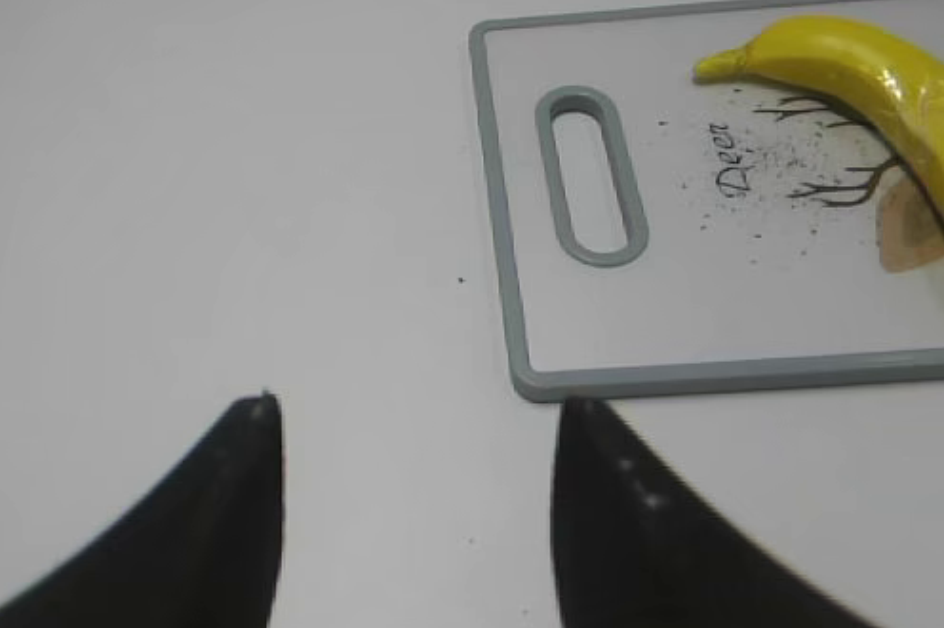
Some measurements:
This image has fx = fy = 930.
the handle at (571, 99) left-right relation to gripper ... right
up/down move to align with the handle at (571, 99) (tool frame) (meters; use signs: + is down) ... 0.03
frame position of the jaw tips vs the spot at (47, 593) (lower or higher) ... higher
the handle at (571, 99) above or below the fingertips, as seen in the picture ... above
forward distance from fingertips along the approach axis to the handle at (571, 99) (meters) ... 0.35
